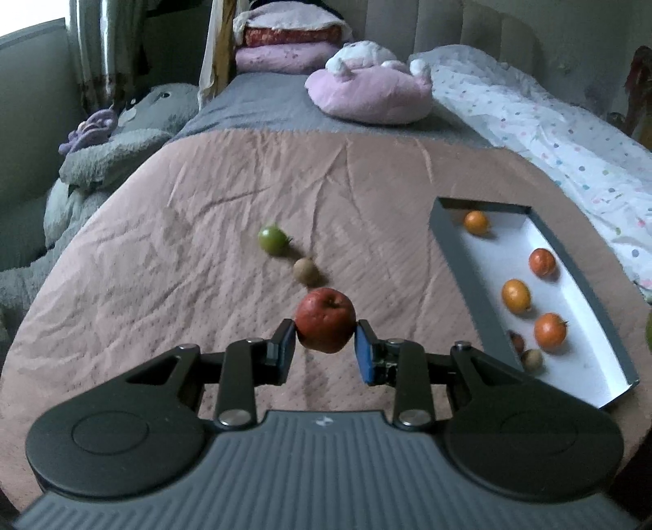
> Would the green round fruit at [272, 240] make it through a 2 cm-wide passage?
No
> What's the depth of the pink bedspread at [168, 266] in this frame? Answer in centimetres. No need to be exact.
Maybe 30 cm.
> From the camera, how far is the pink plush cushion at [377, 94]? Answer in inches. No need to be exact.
Estimated at 24 in.
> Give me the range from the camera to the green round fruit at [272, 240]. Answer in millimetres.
I'd estimate 329 mm.
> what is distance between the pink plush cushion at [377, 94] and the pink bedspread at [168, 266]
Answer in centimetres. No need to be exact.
About 56 cm, straight-line.
